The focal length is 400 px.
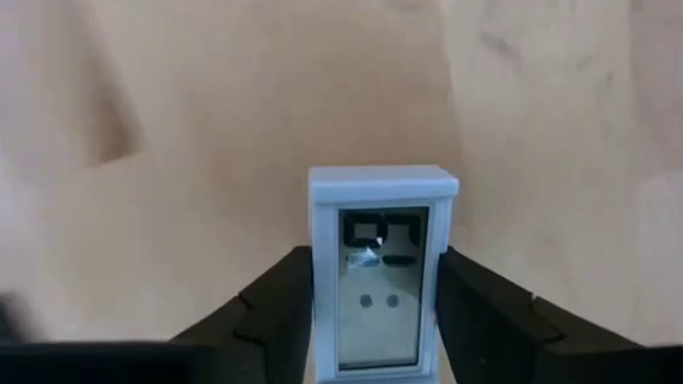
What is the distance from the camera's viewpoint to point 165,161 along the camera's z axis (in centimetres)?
12.3

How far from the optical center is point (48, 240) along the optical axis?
135mm

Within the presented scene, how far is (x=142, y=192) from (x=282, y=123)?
5.3 centimetres

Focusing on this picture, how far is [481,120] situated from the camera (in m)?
0.115

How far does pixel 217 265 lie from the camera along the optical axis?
0.443ft

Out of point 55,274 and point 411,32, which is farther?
point 55,274

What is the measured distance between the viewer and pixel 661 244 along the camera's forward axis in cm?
12.5

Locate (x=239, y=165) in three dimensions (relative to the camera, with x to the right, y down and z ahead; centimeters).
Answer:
(-3.2, -0.8, 12.3)

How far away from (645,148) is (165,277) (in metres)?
0.158

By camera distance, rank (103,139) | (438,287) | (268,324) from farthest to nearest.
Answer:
(103,139) → (438,287) → (268,324)

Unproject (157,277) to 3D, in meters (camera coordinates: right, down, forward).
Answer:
(-0.065, 0.030, 0.138)

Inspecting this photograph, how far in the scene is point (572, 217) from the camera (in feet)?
0.405

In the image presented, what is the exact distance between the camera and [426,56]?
110 mm

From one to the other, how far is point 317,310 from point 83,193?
9.0 centimetres

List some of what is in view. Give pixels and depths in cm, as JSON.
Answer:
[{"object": "small white block", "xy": [381, 277], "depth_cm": 10.1}]

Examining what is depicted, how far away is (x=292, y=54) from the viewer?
0.365 feet

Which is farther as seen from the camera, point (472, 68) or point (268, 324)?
point (472, 68)

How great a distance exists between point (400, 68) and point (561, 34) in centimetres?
4.3
